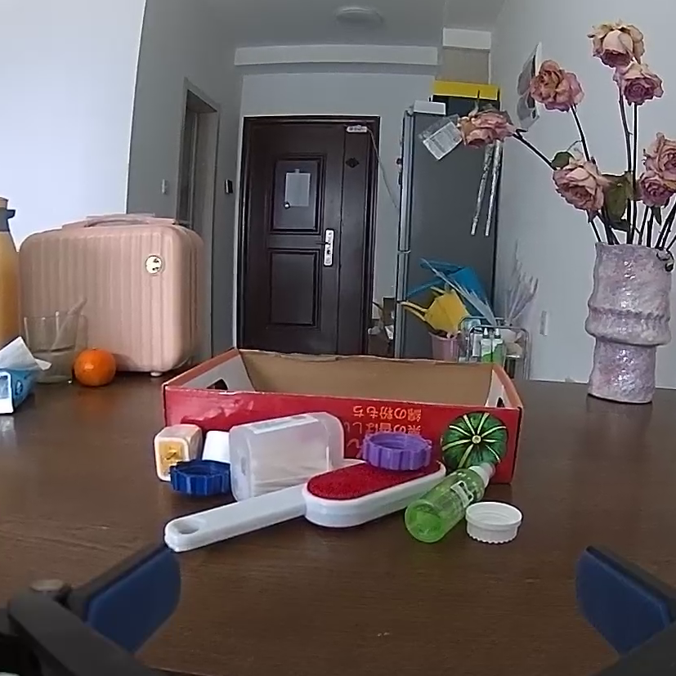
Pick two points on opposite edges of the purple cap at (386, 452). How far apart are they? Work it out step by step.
Real size ≈ 5.3 cm
Edges: (361, 452), (432, 452)
Apparent size = 432 − 361 = 71 px
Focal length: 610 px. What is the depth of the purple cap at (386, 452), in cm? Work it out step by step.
Distance from the camera = focal length × real size / apparent size = 610 × 5.3 / 71 = 45.5 cm
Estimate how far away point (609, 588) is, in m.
0.113
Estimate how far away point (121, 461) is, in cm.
53.1
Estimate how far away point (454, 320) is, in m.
2.916
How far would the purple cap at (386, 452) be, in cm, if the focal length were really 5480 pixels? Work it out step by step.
Distance from the camera = focal length × real size / apparent size = 5480 × 5.3 / 71 = 409.1 cm
